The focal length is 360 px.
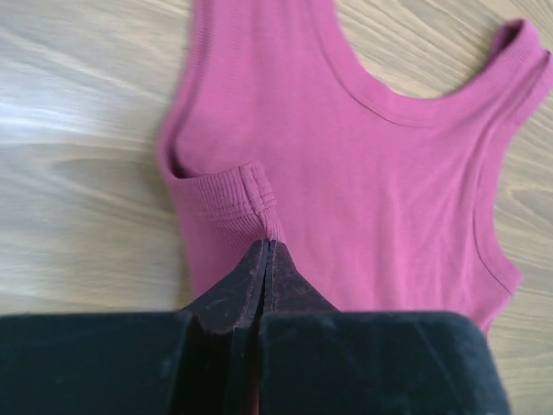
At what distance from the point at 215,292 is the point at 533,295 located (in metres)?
0.39

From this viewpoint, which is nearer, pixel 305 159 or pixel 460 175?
pixel 305 159

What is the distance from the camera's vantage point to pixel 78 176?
0.18 meters

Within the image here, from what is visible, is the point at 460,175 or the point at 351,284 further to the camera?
the point at 460,175

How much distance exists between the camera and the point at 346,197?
24.2cm

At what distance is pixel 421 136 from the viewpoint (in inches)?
10.29

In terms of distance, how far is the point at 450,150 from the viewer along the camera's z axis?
0.27 metres

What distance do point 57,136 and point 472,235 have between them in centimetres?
30.3

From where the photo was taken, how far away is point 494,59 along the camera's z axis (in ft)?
0.91

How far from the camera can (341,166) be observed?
0.24 m

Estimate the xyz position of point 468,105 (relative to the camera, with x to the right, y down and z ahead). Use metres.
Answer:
(0.149, -0.079, 0.273)

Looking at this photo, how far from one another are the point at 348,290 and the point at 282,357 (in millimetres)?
227

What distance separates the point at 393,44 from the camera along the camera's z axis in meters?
0.24

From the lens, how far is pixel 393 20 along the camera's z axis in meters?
0.24

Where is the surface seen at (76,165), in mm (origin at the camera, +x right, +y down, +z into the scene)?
(-98, -21, 177)

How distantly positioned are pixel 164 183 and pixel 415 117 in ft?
0.59

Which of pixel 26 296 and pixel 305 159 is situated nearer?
pixel 26 296

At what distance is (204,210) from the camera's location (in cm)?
18.2

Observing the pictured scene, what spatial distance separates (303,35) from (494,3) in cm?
17.8

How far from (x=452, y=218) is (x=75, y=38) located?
0.28 m

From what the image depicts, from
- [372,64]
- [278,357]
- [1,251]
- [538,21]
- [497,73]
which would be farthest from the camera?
[538,21]

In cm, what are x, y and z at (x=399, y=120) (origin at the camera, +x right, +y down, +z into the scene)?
(8.7, -6.1, 25.0)

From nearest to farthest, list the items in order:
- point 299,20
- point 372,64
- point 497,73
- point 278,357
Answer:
point 278,357, point 299,20, point 372,64, point 497,73
